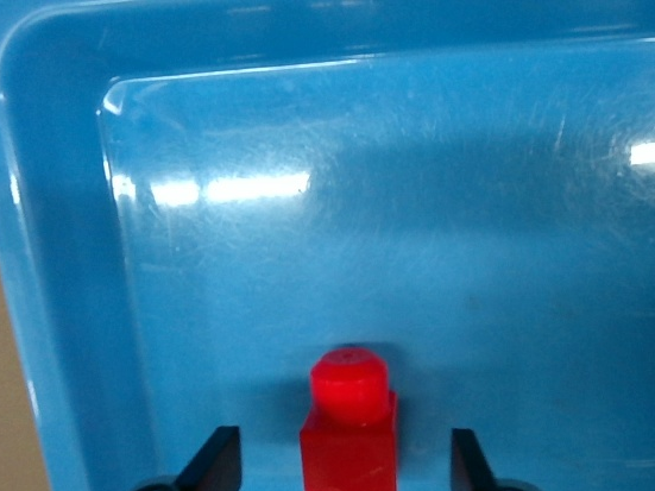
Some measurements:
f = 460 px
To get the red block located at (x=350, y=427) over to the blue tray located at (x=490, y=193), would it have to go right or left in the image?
Right

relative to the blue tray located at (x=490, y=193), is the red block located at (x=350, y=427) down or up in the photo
Down

